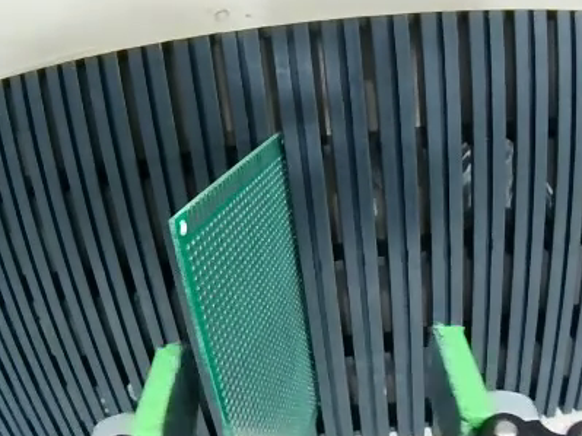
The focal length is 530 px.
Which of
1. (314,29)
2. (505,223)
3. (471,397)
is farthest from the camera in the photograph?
(505,223)

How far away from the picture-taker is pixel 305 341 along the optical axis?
0.652ft

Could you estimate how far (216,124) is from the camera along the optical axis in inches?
6.70

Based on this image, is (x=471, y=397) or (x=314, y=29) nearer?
(x=471, y=397)

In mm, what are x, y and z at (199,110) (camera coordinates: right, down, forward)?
(-31, -36, 172)

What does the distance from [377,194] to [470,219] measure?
0.116 feet

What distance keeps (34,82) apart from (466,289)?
0.175m

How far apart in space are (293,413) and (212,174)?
0.091 meters

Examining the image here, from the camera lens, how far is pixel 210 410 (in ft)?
0.702

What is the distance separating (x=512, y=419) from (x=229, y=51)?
5.17 inches

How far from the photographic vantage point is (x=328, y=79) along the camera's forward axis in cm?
16.3

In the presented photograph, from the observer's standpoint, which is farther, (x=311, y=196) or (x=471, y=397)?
(x=311, y=196)

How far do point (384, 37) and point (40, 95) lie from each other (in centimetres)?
11.9

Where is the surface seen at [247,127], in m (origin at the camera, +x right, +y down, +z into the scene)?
(-0.014, -0.029, 0.170)

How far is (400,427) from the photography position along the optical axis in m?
0.216

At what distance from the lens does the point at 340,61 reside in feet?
0.536

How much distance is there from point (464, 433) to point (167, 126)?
0.130 m

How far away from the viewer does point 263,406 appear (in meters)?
0.157

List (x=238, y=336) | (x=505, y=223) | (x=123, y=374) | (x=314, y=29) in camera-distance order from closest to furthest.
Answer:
(x=238, y=336) < (x=314, y=29) < (x=505, y=223) < (x=123, y=374)

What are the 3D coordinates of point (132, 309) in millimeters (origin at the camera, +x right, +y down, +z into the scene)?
(-62, 35, 198)

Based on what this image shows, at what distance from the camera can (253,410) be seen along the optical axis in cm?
14.8

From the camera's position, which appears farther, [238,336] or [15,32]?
[15,32]

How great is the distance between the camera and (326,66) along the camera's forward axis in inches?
6.37
